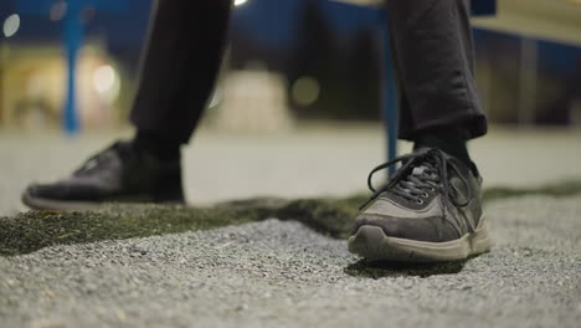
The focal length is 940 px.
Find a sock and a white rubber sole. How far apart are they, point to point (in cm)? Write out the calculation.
Sock: at (447, 143), depth ≈ 131.7 cm
White rubber sole: at (417, 249), depth ≈ 121.7 cm
Gap in the image plane ≈ 15.0 cm
Depth gap = 131.7 − 121.7 = 10.0 cm
Distance = √(gap in the image plane² + depth gap²) = √(15.0² + 10.0²) = 18.0 cm
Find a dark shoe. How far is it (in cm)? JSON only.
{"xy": [111, 182], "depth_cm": 158.5}
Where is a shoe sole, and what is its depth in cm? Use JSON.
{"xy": [82, 204], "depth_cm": 155.1}
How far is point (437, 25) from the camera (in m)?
1.280
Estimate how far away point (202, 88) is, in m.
1.668
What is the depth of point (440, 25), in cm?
127.9
